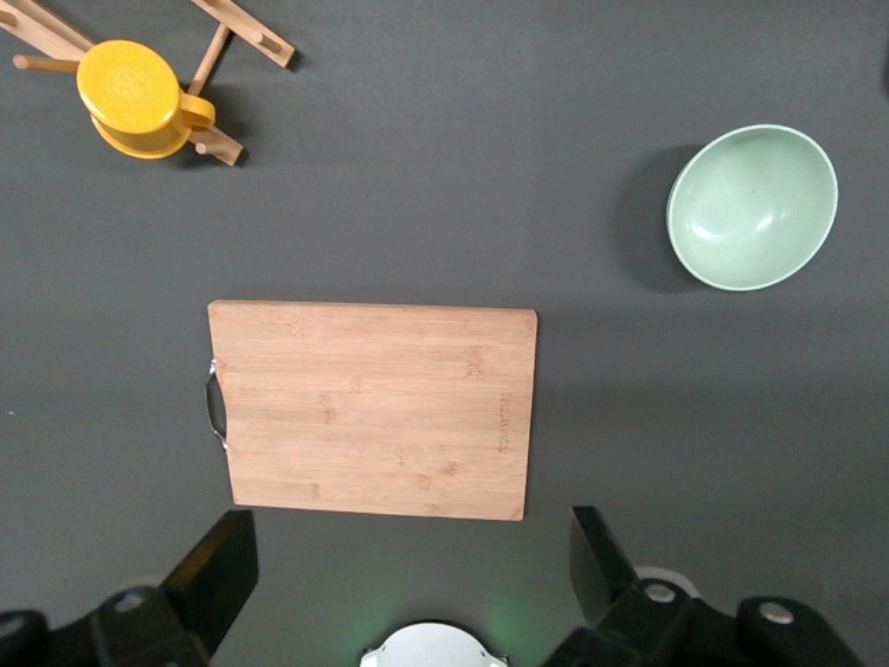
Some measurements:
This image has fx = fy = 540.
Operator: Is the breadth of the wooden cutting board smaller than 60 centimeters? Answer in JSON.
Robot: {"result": true}
